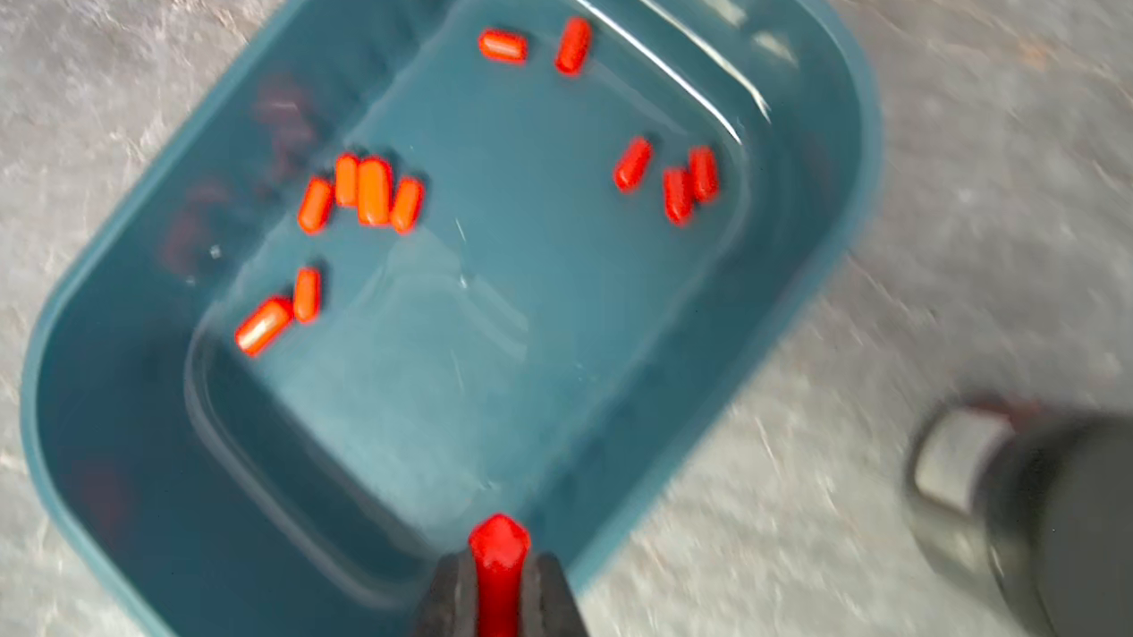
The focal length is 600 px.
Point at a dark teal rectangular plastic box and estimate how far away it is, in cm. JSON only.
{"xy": [530, 346], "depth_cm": 22.4}
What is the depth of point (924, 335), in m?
0.21
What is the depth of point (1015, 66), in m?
0.22
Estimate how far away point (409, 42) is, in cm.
23.2
